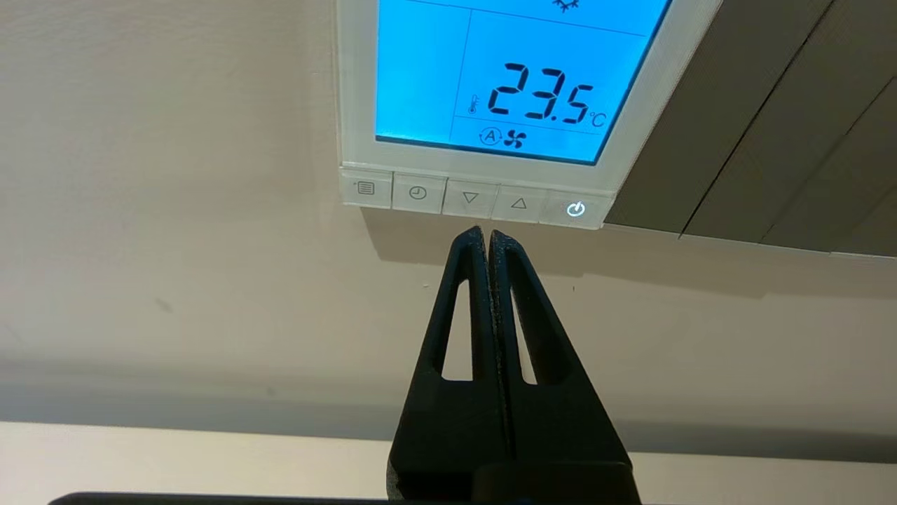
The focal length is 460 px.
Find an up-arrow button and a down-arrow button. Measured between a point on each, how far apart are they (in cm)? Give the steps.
Up-arrow button: at (518, 204), depth ≈ 14.7 cm
Down-arrow button: at (469, 198), depth ≈ 14.5 cm
Offset in the image plane ≈ 1.6 cm
Depth offset = 14.7 − 14.5 = 0.2 cm
Straight-line distance = √(offset in the image plane² + depth offset²) = √(1.6² + 0.2²) = 1.6 cm
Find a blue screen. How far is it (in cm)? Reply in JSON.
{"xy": [515, 70], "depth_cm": 11.6}
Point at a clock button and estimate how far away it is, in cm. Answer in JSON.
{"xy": [418, 193], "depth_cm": 14.4}
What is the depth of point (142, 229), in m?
0.179
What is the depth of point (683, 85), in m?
0.122
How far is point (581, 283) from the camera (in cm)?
20.3
